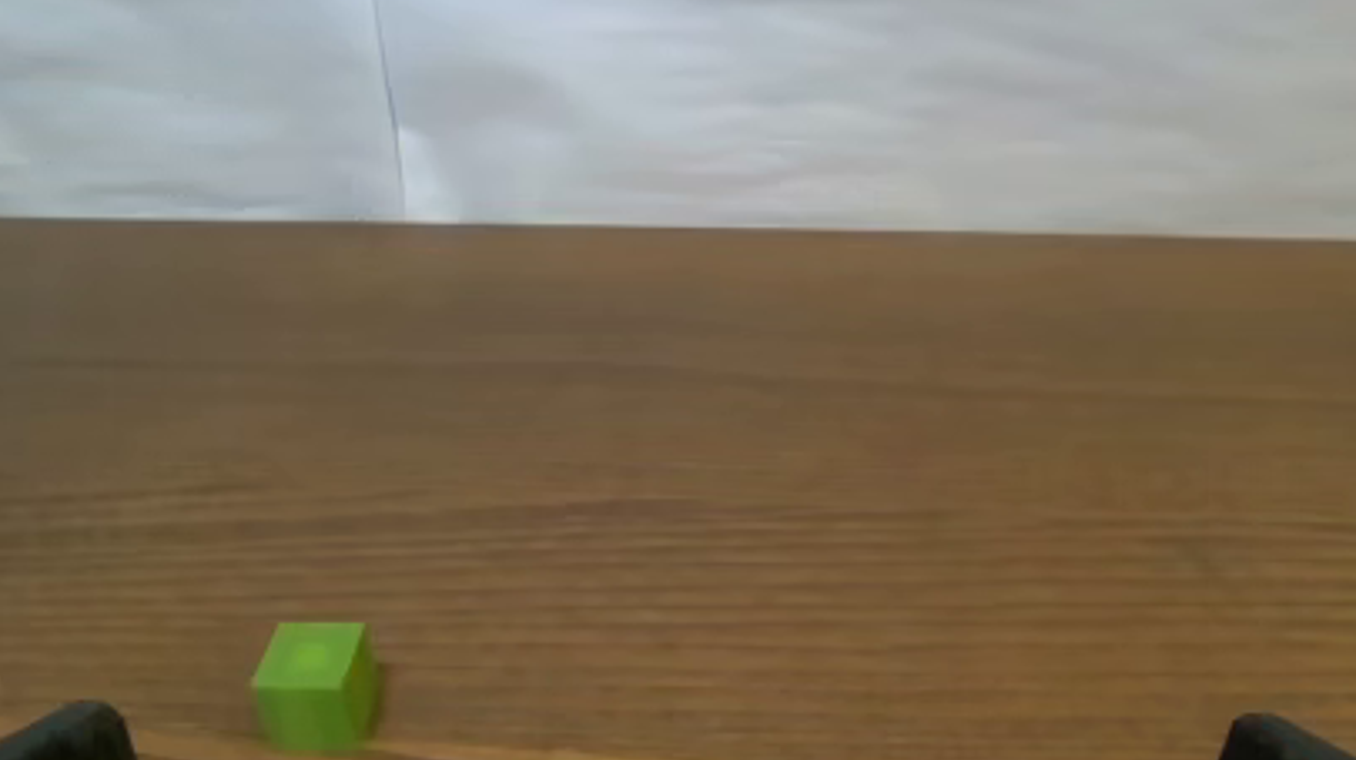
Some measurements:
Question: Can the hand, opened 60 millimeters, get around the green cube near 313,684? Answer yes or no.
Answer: Yes.

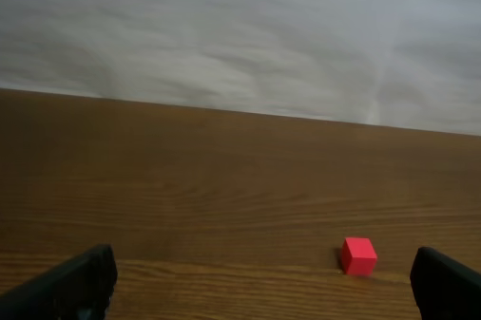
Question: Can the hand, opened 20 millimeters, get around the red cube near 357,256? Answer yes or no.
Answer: No.

